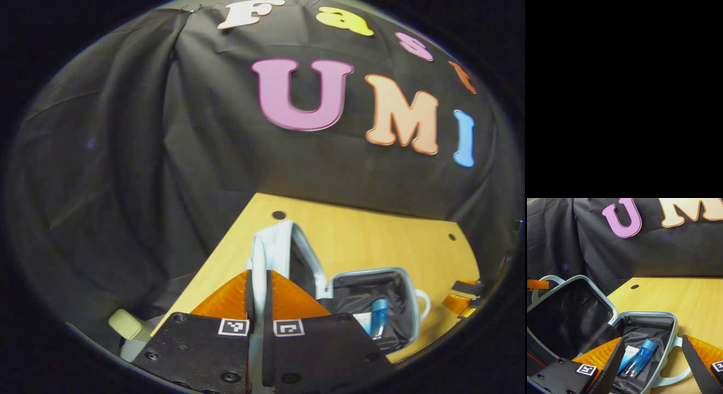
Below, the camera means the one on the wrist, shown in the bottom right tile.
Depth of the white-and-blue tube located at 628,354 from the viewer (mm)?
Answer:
344 mm
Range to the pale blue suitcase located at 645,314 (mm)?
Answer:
383 mm
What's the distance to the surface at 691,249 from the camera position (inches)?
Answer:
18.8 in
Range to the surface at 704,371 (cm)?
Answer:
5.7 cm
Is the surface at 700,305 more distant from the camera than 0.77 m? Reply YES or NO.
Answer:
NO
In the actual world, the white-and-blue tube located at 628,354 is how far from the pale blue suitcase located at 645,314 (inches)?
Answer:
6.6 in
